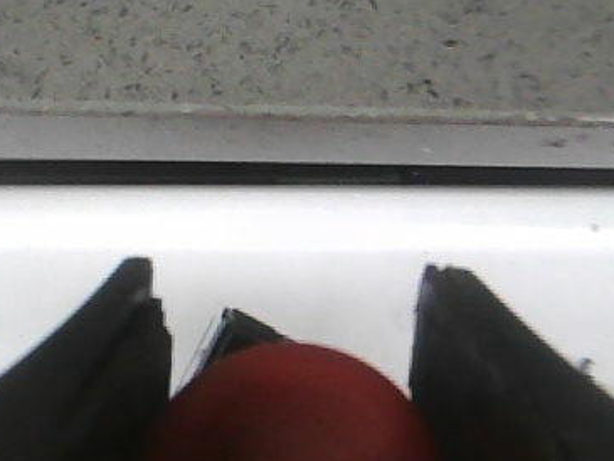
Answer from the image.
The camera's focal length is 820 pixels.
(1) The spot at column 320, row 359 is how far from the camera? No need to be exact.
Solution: ~11 centimeters
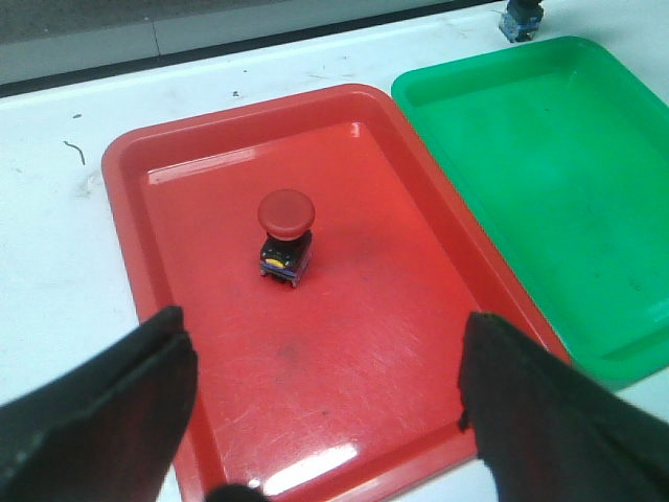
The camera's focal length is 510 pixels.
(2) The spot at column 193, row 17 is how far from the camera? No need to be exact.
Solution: ~51 centimeters
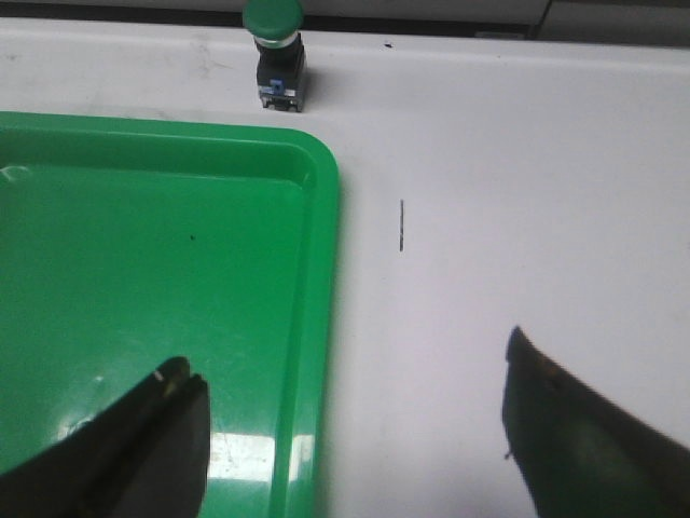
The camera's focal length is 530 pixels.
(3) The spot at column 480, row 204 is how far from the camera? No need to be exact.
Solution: ~36 centimeters
